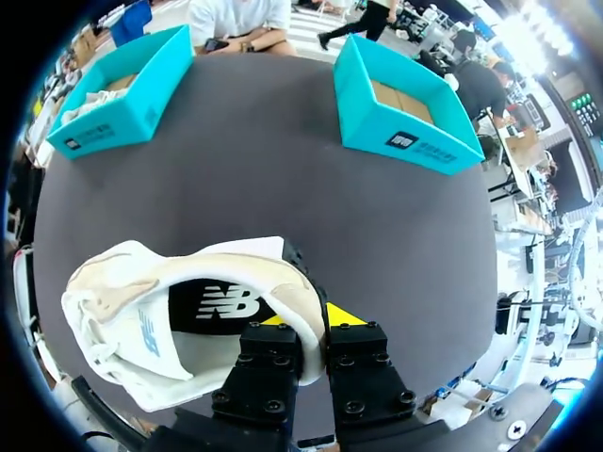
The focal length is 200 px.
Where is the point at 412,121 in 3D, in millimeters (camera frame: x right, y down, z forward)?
(172, -195, 279)

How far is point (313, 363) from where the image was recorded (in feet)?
0.281

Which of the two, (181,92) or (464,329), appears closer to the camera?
(181,92)

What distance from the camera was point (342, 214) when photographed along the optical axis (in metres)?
0.356

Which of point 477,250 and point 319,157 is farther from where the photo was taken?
point 477,250

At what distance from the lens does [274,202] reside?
0.325 meters

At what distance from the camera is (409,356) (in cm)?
34.8

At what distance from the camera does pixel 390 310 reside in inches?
13.88

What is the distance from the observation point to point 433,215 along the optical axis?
0.427 m

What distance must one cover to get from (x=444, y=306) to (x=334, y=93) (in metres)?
0.602

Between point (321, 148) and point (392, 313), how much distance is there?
358 mm

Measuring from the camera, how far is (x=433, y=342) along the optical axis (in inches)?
14.70

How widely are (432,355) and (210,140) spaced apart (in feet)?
2.304

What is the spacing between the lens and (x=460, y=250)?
44.3 cm

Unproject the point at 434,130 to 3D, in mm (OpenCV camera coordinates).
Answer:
(231, -194, 292)

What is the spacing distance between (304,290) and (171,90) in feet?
1.714

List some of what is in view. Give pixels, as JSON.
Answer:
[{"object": "shoe", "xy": [180, 312]}]

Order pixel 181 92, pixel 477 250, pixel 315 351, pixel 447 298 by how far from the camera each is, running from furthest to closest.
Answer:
pixel 477 250 > pixel 447 298 > pixel 181 92 > pixel 315 351
